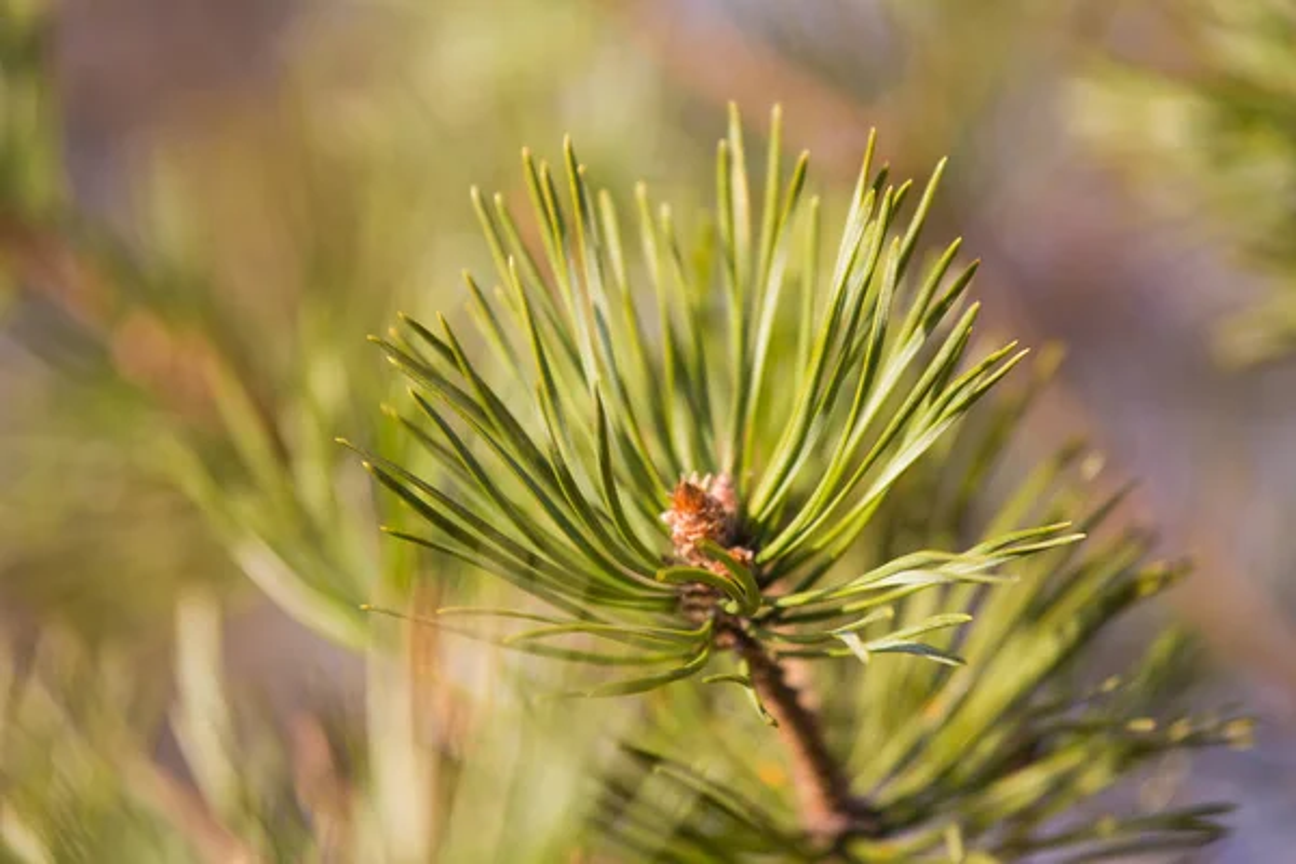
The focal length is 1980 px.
Teleop here, how wide is the conifer sprig at (x=780, y=519) so I can set the jaws? Tell me briefly.
Answer:
It's about 3 in across.
Checking: how far is the conifer sprig at (x=780, y=519) from my camera right now? Tell me briefly.
Answer:
Maybe 9 in.
